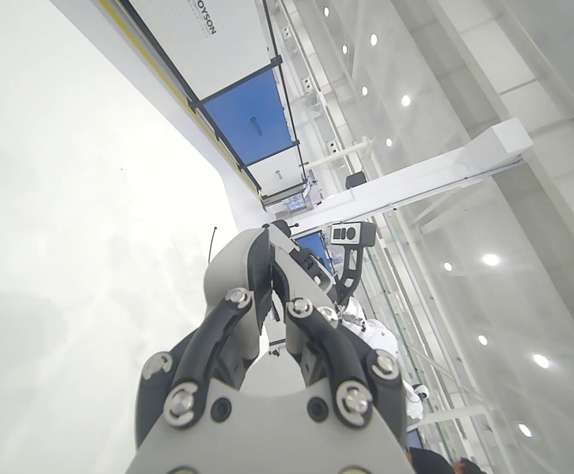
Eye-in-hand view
the spot at column 325, row 152 depth from viewpoint - 4.40 meters
distance from camera to the spot at column 326, row 153 - 4.41 meters
the spot at column 482, row 355 distance from lens - 3.72 meters
the spot at column 401, row 28 depth (from camera) - 3.28 meters
